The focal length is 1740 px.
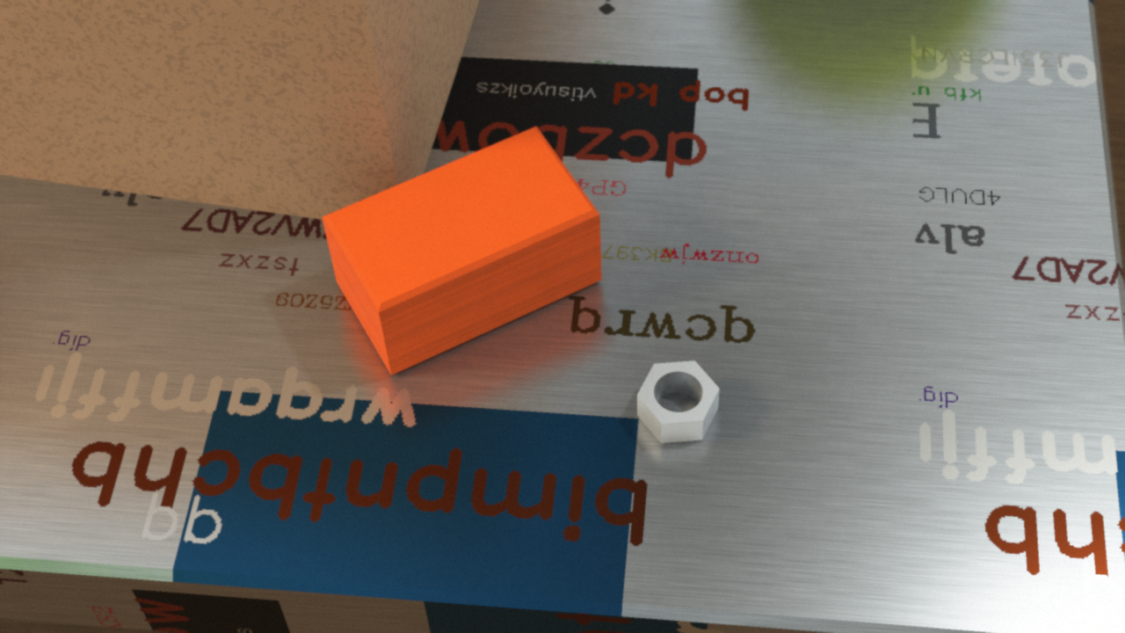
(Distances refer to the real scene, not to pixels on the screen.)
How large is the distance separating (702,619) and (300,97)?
0.484ft

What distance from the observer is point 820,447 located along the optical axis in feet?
1.273

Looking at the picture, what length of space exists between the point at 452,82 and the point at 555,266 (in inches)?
3.09

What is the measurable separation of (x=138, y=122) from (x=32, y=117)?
28 millimetres

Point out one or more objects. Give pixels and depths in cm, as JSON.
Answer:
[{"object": "block", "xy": [464, 248], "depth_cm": 39.0}]

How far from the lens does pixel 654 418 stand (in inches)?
15.17

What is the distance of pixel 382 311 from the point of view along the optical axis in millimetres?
382

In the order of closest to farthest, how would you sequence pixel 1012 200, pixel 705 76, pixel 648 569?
pixel 648 569
pixel 1012 200
pixel 705 76

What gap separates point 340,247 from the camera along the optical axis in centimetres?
39.3

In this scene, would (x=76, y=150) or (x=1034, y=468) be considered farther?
(x=76, y=150)

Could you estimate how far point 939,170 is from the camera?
434mm

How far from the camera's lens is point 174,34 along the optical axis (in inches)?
15.21

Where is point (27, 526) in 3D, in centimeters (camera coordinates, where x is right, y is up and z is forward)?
(-11.8, -4.6, 38.3)

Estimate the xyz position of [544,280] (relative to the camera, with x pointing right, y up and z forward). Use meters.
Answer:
(-0.004, 0.008, 0.404)

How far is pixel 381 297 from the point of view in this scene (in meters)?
0.383

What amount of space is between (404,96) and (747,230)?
0.293 ft

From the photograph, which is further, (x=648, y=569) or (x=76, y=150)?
(x=76, y=150)

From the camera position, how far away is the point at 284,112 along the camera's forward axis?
40.0cm
